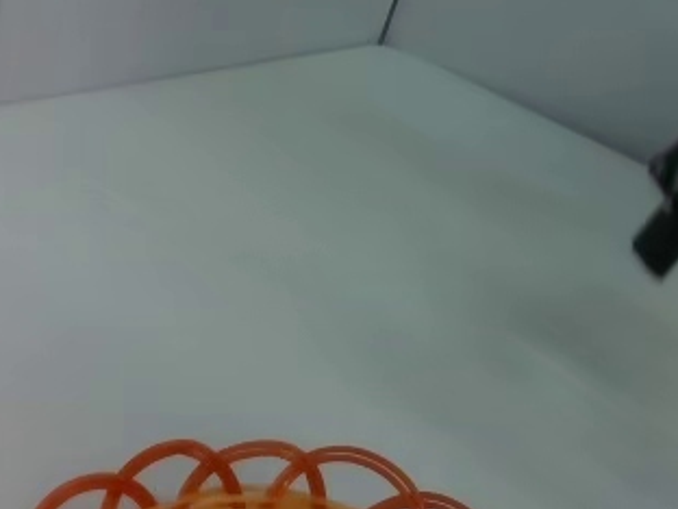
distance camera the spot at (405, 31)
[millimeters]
I'd estimate 860 millimeters.
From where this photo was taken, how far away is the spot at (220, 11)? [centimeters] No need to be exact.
The spot at (220, 11) sits about 67 centimeters away.
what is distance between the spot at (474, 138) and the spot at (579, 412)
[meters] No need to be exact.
The distance is about 0.28 meters.
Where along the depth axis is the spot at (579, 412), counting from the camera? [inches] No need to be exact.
Roughly 19 inches from the viewpoint.
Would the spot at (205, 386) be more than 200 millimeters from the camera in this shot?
yes
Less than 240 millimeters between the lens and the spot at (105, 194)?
no
